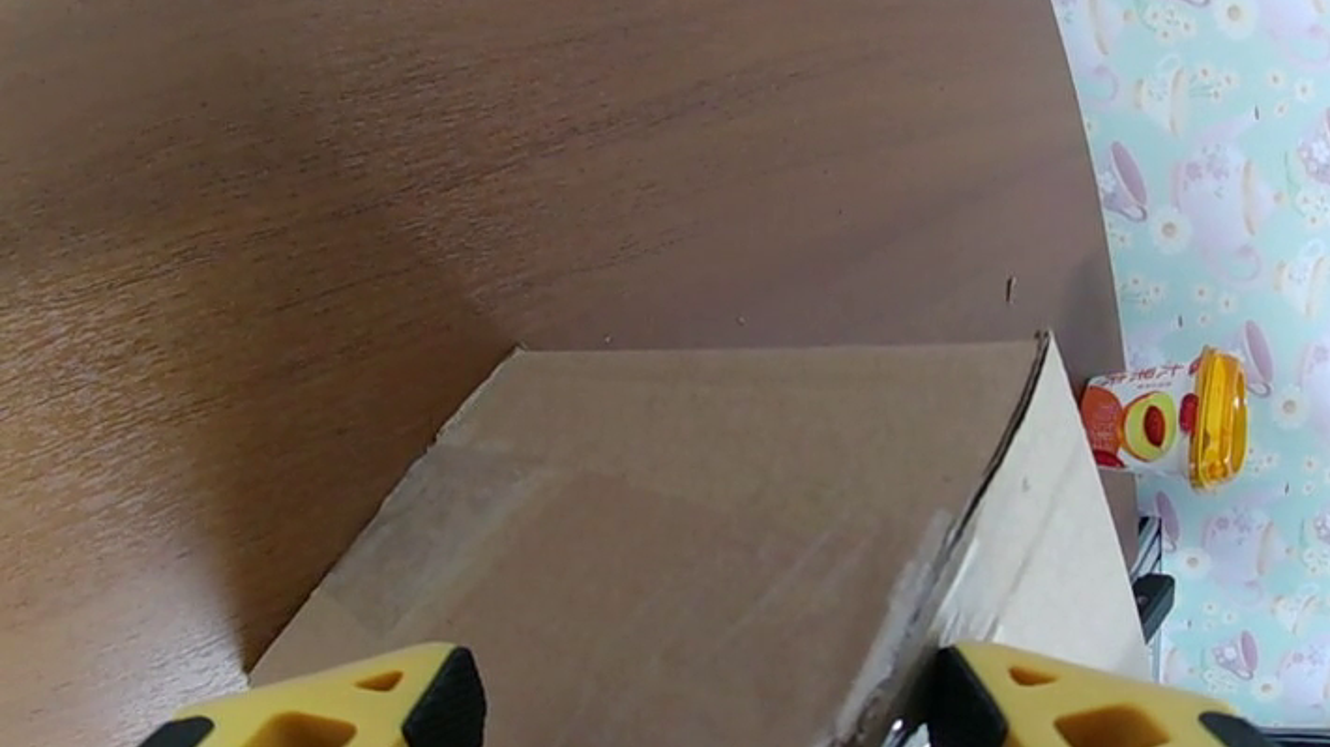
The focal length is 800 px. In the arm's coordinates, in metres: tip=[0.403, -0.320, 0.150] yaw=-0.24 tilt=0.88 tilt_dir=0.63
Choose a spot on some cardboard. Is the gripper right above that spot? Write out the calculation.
Cardboard: at (699, 562)
Spot straight below the gripper: (564, 602)
Gap right in the picture ~ 0.014 m
Gap up in the picture ~ 0.009 m
Picture right, in the arm's axes = (cos(yaw), sin(yaw)) = (cos(-0.24), sin(-0.24)) = (0.971, -0.238)
Picture up, in the arm's axes = (-sin(yaw), cos(yaw)) = (0.238, 0.971)
Move = gap right * picture right + gap up * picture up = 0.014 * (0.971, -0.238) + 0.009 * (0.238, 0.971) = (0.016, 0.005) m
Goal = tip + move = (0.403, -0.320) + (0.016, 0.005) = (0.419, -0.315) m
Length of the move = sqrt(0.016**2 + 0.005**2) = 0.017 m
Lined up (within 0.02 m)? 0.017 < 0.02, so yes
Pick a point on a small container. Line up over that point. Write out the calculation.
Small container: at (1173, 420)
Spot straight below the gripper: (564, 602)
Gap right in the picture ~ 0.434 m
Gap up in the picture ~ 0.015 m
Picture right, in the arm's axes = (cos(yaw), sin(yaw)) = (cos(-0.24), sin(-0.24)) = (0.971, -0.238)
Picture up, in the arm's axes = (-sin(yaw), cos(yaw)) = (0.238, 0.971)
Move = gap right * picture right + gap up * picture up = 0.434 * (0.971, -0.238) + 0.015 * (0.238, 0.971) = (0.425, -0.089) m
Goal = tip + move = (0.403, -0.320) + (0.425, -0.089) = (0.828, -0.409) m
Length of the move = sqrt(0.425**2 + (-0.089)**2) = 0.434 m
Lined up before moving (within 0.02 m)? 0.434 >= 0.02, so no
